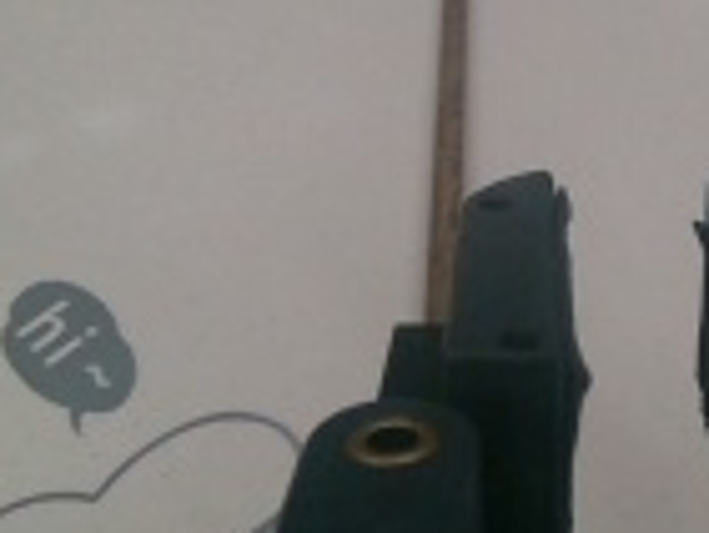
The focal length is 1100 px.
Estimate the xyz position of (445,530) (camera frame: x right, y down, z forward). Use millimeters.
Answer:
(5, 15, 63)

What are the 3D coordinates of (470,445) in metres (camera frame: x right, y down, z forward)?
(0.008, 0.011, 0.069)

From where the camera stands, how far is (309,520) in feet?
0.213

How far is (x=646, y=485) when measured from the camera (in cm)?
18.0

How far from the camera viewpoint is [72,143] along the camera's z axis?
236 millimetres

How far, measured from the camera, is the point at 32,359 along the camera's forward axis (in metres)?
0.206

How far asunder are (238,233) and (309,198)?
0.016 m

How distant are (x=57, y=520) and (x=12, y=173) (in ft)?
0.255

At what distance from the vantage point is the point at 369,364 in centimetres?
19.8

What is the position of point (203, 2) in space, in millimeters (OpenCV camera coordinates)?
(-34, -62, 261)

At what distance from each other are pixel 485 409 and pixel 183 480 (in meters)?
0.122

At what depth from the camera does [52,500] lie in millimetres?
189

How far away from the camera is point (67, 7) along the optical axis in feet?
0.864

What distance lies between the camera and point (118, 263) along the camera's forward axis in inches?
8.54

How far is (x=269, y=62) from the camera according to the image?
247 mm

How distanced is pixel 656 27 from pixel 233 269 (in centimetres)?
11.2

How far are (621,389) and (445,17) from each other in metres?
0.104
